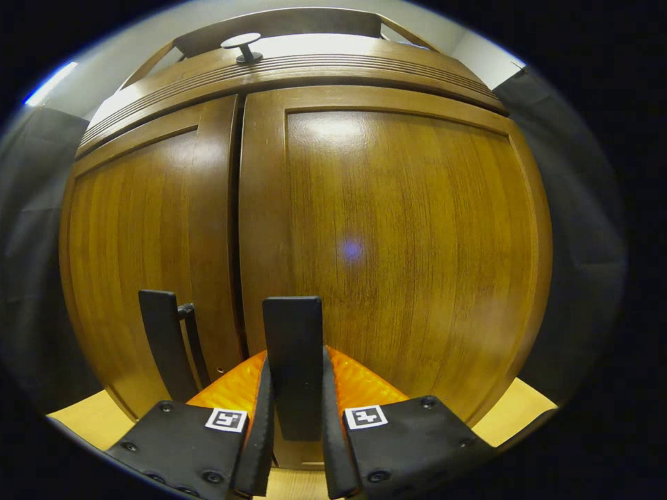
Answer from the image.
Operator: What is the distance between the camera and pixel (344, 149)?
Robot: 13.5cm
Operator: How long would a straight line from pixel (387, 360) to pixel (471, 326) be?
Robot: 7.5cm
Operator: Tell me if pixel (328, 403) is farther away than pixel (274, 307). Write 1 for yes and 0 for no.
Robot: 0
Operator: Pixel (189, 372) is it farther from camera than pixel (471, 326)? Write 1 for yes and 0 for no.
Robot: 0
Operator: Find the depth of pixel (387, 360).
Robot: 14.3cm
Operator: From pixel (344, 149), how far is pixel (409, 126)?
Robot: 5.8cm
